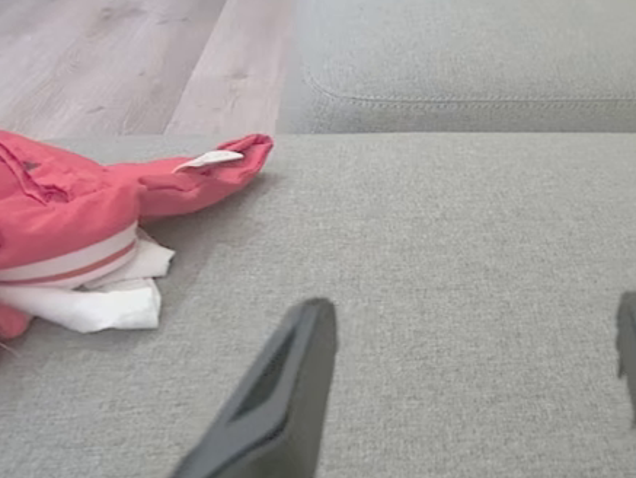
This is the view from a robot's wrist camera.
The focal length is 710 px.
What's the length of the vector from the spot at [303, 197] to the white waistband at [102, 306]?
Around 135 mm, point to point.
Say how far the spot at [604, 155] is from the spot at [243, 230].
My estimate is 239 mm.
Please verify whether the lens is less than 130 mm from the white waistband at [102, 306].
No
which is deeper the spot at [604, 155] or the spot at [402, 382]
The spot at [604, 155] is more distant.
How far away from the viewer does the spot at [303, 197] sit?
It's 412 mm away.
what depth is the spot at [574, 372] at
The camera is 271 mm from the spot at [574, 372].
